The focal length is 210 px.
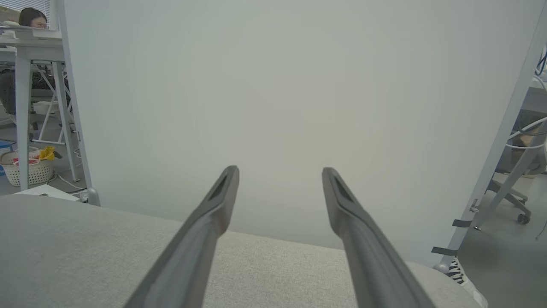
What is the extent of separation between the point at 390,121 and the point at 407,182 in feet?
0.54

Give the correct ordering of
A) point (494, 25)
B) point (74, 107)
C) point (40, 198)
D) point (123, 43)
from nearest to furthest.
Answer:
point (494, 25), point (40, 198), point (123, 43), point (74, 107)

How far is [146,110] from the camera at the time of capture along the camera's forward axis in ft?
2.03

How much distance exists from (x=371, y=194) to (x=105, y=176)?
34.31 inches

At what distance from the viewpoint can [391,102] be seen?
485 mm

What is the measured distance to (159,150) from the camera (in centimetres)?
64.9

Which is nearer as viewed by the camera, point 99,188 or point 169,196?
point 169,196

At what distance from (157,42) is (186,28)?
0.10 m

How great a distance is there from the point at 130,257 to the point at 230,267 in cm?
16.7

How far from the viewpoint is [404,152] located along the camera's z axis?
1.668 feet

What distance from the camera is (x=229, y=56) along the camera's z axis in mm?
528

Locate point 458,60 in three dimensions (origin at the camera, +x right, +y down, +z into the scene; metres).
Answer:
(0.400, -0.199, 0.436)

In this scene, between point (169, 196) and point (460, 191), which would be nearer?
point (460, 191)

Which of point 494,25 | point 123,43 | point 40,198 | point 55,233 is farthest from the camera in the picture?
point 123,43

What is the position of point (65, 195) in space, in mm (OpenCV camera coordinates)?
(-887, 183, 865)

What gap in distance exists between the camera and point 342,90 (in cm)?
49.8

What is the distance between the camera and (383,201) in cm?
55.0

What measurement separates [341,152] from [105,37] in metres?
0.73

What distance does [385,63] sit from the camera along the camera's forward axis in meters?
0.47

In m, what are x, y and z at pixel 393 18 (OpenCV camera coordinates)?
(0.259, -0.287, 0.441)

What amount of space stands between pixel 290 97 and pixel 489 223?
179.0 cm

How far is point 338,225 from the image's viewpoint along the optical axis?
3.27 inches

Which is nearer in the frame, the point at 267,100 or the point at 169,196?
the point at 267,100
